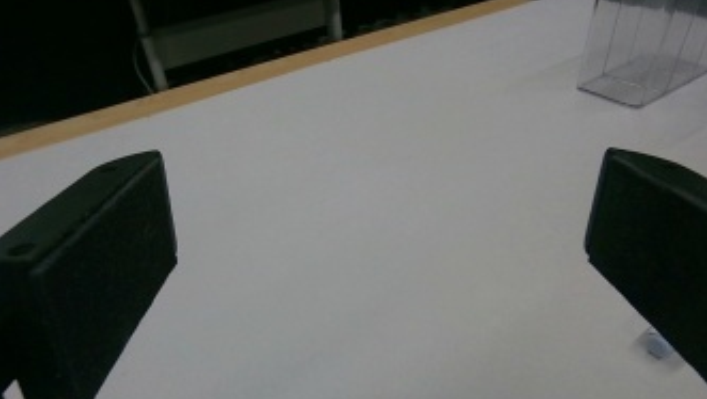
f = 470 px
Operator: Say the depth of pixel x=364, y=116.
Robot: ~42.2 centimetres
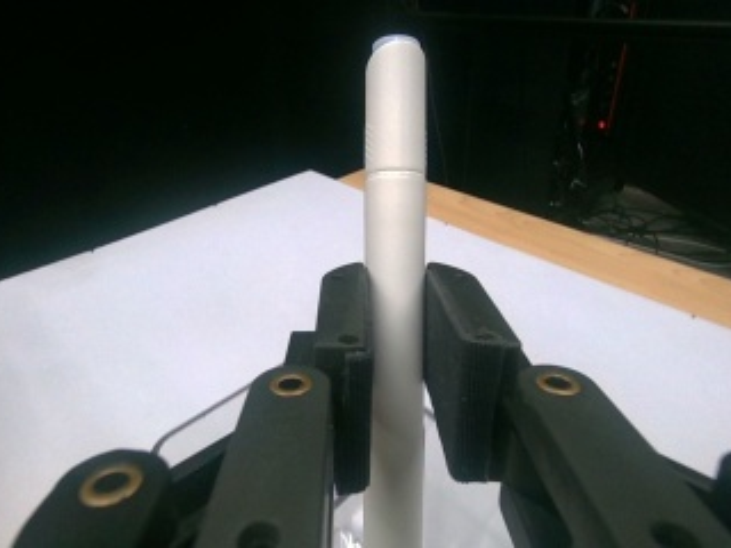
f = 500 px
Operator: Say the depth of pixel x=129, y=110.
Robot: ~77.5 centimetres
